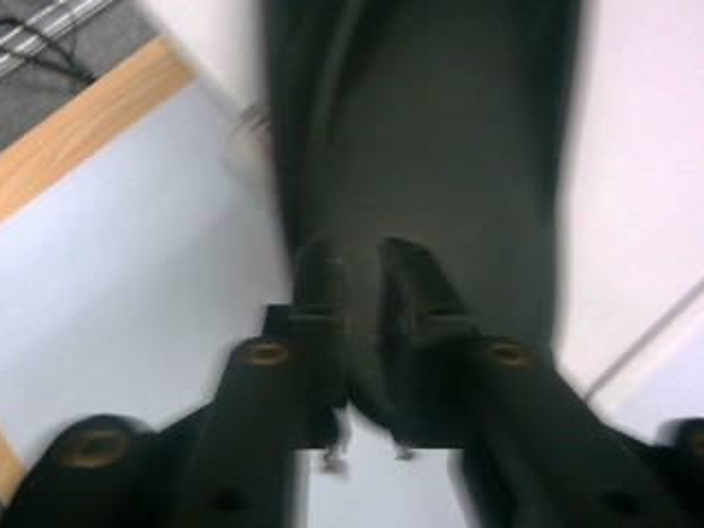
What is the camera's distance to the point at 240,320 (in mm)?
342

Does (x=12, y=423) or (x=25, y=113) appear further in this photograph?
(x=25, y=113)

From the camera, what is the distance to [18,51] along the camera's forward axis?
3.301 ft

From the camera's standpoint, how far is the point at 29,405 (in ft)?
1.062

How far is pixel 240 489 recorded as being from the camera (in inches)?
1.96

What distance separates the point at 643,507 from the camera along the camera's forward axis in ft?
0.167

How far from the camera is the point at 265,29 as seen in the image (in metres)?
0.194

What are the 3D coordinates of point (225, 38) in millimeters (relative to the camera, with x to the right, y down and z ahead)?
(-52, -92, 191)

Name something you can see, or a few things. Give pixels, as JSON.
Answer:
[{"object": "sole", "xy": [421, 166]}]

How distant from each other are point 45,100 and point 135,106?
0.823 metres

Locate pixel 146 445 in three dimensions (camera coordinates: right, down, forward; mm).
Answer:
(-26, 23, 58)

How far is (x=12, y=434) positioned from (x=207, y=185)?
228mm

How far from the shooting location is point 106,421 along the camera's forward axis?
0.060m

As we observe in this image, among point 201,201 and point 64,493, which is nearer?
point 64,493

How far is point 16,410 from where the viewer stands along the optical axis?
1.059 feet

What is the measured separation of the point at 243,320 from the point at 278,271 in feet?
0.143

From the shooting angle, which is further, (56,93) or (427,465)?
(56,93)

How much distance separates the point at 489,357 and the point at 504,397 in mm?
11
